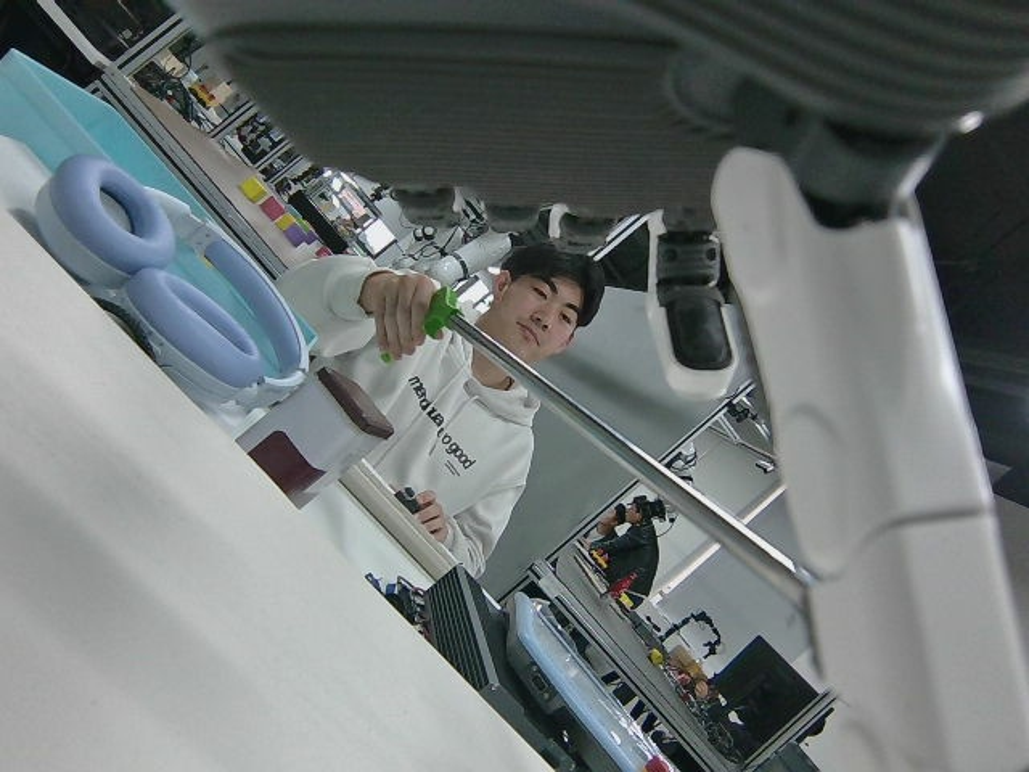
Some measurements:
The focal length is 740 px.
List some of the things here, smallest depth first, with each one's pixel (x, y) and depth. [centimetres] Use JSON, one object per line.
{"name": "blue headphones", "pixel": [108, 230], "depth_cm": 43.5}
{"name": "teal plastic bin", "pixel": [55, 118], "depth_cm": 53.3}

